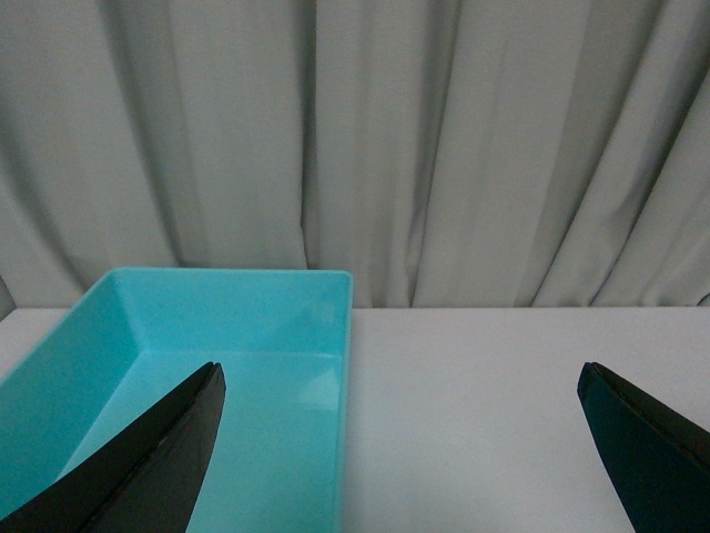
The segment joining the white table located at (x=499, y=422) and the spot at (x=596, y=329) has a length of 0.206 m.
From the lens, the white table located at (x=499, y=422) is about 0.406 m away.
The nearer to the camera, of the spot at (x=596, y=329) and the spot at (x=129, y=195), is the spot at (x=129, y=195).
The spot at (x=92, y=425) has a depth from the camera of 0.395 m.
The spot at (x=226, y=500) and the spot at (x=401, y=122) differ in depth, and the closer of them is the spot at (x=226, y=500).
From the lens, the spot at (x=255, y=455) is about 0.370 m away.
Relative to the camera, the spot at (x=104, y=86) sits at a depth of 0.370 m.
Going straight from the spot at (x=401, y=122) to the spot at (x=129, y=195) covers 0.271 m.
